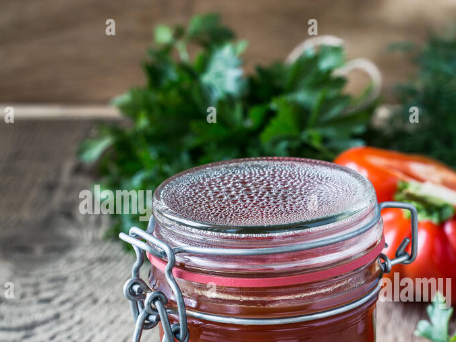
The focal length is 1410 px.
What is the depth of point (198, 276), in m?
0.525
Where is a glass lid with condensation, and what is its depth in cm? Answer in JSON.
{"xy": [263, 195], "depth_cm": 54.4}
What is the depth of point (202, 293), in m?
0.529
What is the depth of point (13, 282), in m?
0.783
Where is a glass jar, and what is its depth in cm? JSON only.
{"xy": [265, 334], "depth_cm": 52.9}
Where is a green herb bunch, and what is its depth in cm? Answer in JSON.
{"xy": [237, 104], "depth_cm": 81.3}
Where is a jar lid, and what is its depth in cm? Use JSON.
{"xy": [268, 218], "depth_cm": 52.2}
